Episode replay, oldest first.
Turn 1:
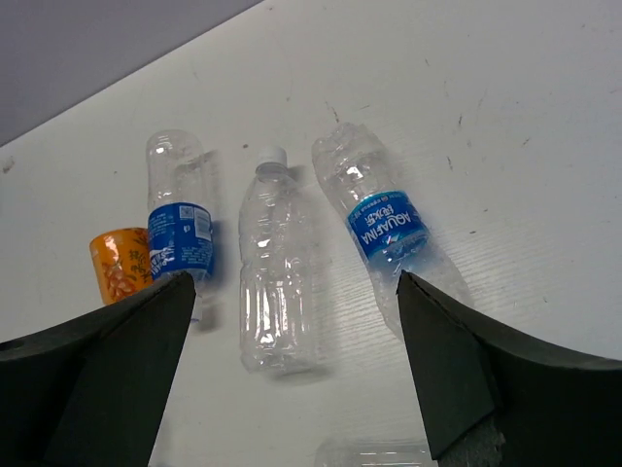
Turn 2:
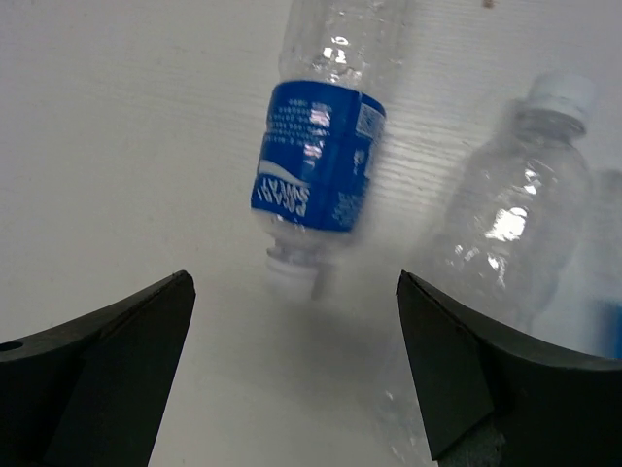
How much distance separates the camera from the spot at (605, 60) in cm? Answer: 21.3 cm.
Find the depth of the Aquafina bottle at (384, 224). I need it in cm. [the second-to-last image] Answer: 28.7 cm.
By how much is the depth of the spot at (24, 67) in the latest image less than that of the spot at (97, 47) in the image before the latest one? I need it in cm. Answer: 25.3 cm.
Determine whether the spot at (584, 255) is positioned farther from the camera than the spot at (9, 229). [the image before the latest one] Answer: No.
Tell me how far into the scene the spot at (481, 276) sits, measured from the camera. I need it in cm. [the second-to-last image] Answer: 30.6 cm.
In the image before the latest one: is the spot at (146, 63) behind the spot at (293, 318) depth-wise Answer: Yes.
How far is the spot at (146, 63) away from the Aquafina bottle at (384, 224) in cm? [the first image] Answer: 48.6 cm.
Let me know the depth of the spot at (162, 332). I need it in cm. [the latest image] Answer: 11.9 cm.
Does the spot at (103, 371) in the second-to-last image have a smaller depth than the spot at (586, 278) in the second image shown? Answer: Yes.
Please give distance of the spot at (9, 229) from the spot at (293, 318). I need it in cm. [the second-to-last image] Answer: 51.1 cm.
